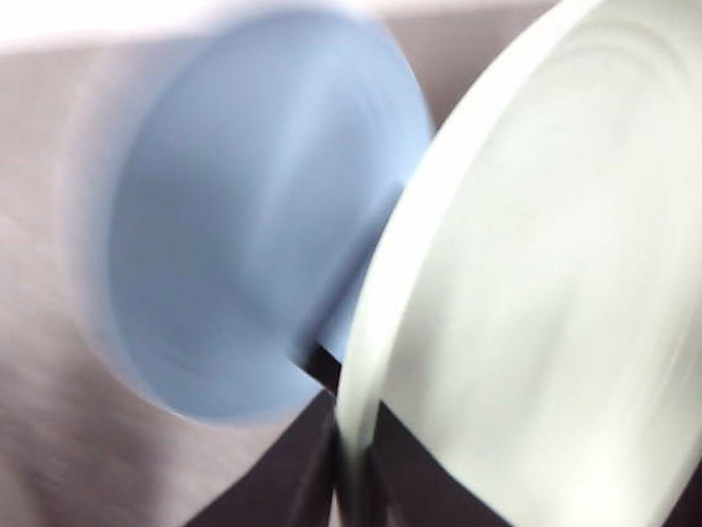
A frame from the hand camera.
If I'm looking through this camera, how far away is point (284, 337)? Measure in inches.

12.3

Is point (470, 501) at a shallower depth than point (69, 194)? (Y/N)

Y

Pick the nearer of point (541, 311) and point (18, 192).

point (541, 311)

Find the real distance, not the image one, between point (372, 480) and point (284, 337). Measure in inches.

8.8

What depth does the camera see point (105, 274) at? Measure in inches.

8.9

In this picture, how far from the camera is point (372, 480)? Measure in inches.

3.7

